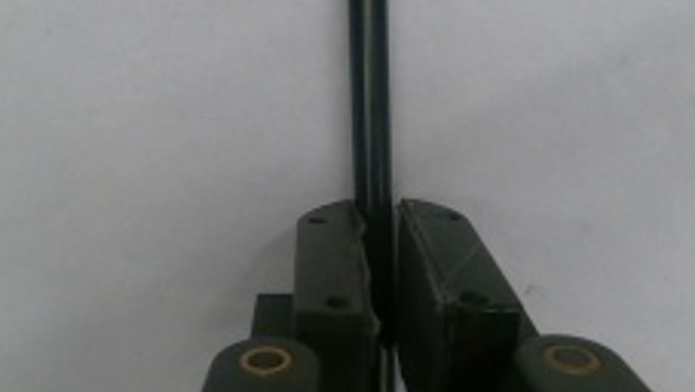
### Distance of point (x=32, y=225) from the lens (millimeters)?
102 millimeters

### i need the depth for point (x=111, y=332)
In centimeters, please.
10.5 centimeters

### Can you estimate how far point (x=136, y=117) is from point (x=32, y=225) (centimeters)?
2.4 centimeters

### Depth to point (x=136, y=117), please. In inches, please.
4.0 inches

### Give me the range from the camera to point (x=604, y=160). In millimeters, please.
110 millimeters

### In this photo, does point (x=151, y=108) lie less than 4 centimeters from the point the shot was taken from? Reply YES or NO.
NO

